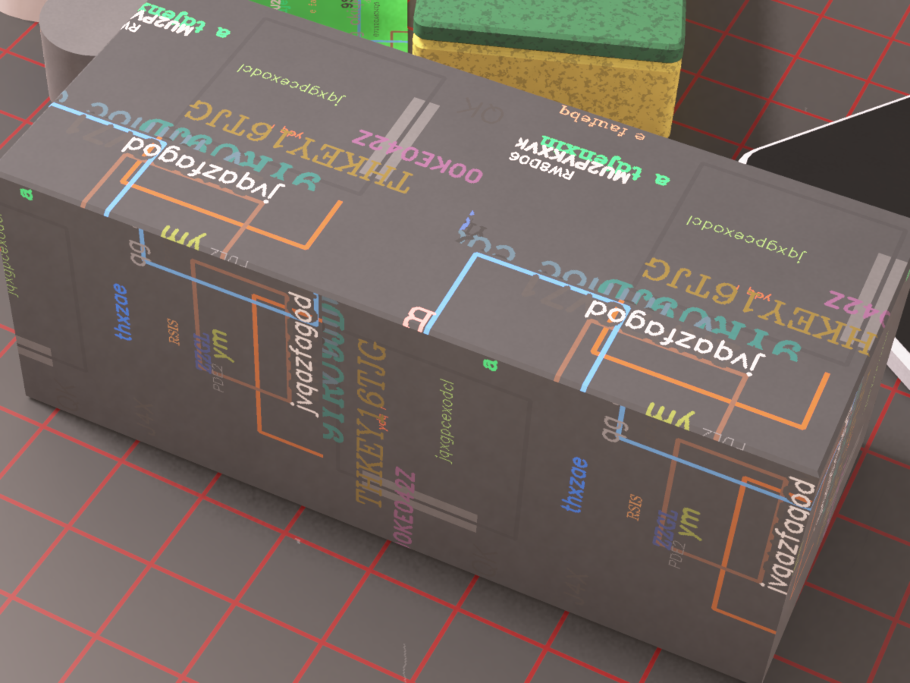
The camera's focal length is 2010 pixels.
Would you say the surface at [856, 454] lies more than 20 cm from where the camera is? Return JSON.
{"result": true}
How much distance separates the camera from the surface at [626, 532] in cm? Return JSON.
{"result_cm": 38.8}
How far away does the surface at [566, 212] sit from the point where this was shot in cm? Return JSON.
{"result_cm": 39.6}
Seen from the camera, which is farther off, the surface at [453, 36] or the surface at [627, 530]? Return JSON.
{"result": "surface at [453, 36]"}
Is the surface at [666, 20] nearer to the camera than the surface at [336, 390], or the other way round? Return JSON.
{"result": "surface at [336, 390]"}
